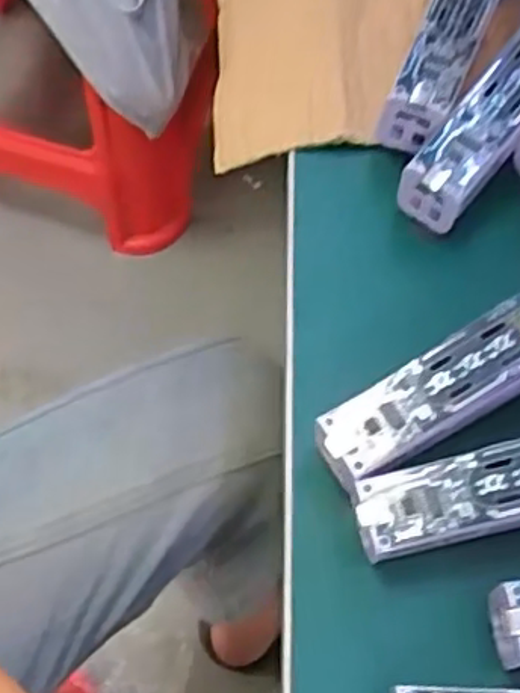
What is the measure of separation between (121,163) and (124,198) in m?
0.064

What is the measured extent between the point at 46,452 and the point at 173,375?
0.095 metres

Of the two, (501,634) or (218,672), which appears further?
(218,672)

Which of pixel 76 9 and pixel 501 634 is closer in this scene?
pixel 501 634

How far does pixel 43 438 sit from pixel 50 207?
752 millimetres

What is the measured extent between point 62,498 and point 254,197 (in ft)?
2.801

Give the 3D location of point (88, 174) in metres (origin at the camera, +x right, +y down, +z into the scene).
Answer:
(-0.225, -0.223, 1.146)

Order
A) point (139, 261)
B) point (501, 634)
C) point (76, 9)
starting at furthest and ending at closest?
point (139, 261) > point (76, 9) > point (501, 634)

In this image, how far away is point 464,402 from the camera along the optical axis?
307 millimetres

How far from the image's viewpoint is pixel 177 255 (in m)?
1.237

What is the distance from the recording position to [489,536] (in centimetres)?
31.3

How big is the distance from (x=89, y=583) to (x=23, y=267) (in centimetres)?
79.3

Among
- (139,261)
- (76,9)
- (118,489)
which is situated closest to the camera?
(118,489)

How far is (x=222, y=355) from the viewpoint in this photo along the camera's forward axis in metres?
0.576

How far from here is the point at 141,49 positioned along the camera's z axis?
963 mm

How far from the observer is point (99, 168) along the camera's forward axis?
44.82 inches

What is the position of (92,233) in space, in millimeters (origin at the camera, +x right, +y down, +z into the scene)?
(-236, -158, 1233)

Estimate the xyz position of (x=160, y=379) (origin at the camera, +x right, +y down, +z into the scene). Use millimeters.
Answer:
(-64, 22, 561)

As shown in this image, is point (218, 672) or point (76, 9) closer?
point (76, 9)

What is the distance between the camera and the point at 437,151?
352 mm

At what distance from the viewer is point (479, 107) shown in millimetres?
356

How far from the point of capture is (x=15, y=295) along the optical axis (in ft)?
3.935

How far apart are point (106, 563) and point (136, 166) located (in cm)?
73.9
